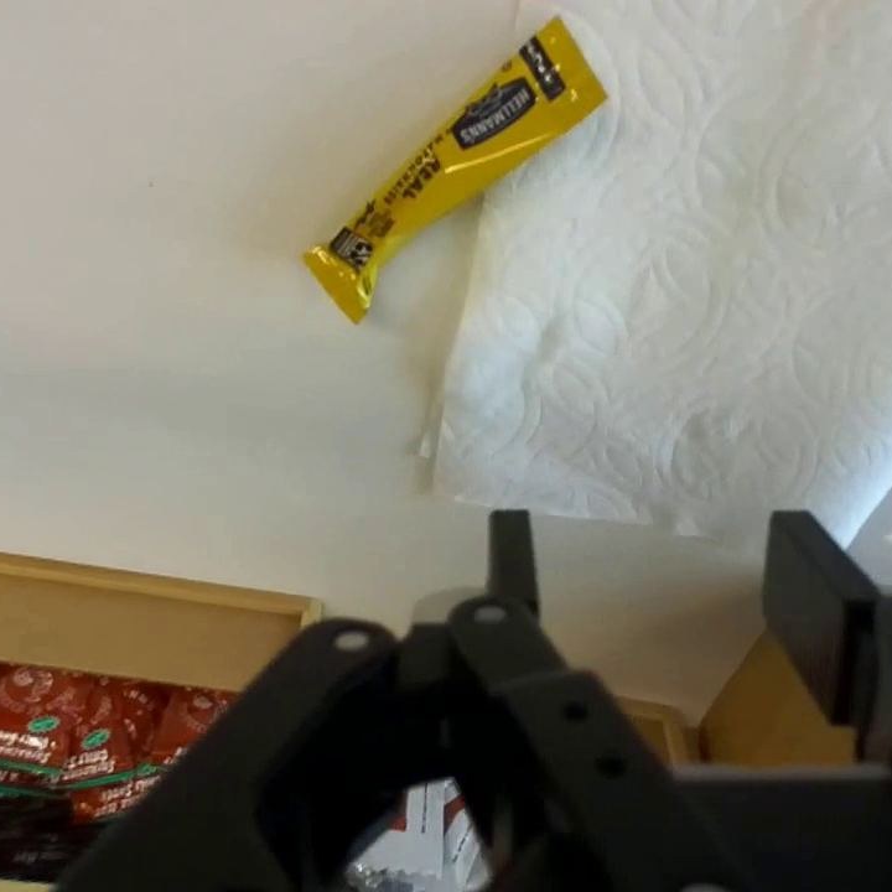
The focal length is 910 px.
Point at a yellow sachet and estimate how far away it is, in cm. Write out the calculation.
Position in the image: (542, 94)
Edges: (324, 288), (582, 56)
Size in pixels = √((582 - 324)² + (288 - 56)²) = 347 px
Physical size ≈ 10.2 cm
Distance = focal length · physical size / size in pixels = 910 · 10.2 / 347 = 26.7 cm
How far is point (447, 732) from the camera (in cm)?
12.0
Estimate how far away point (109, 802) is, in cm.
32.9
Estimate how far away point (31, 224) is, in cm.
28.0
